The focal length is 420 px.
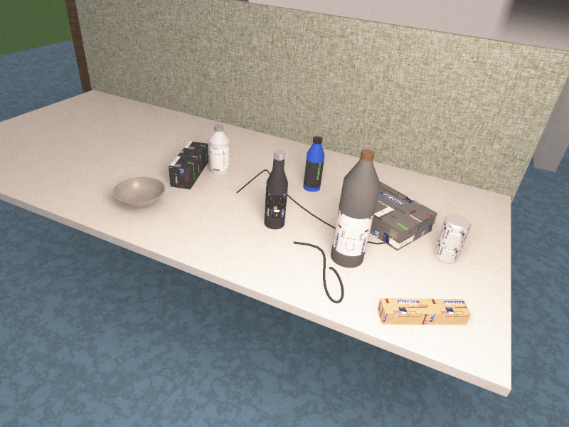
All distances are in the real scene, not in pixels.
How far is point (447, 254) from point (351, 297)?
0.311 m

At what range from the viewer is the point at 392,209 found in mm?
1230

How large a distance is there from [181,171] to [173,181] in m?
0.052

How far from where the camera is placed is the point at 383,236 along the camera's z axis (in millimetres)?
1202

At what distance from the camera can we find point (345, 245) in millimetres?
1067

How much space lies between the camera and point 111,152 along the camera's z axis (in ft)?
5.036

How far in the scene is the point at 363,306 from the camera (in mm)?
994

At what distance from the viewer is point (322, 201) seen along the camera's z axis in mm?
1366

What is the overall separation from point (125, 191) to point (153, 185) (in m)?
0.083

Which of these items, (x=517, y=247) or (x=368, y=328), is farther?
(x=517, y=247)

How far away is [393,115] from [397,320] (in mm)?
827

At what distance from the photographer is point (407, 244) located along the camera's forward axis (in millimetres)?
1203

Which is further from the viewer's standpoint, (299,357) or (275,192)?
(299,357)

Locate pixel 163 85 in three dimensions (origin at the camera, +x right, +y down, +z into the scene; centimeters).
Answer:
(-53.1, -56.5, 186.6)

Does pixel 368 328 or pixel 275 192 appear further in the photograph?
pixel 275 192

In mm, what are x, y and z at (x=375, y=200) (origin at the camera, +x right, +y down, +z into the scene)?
(217, -31, 1008)

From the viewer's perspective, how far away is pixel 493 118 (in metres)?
1.381
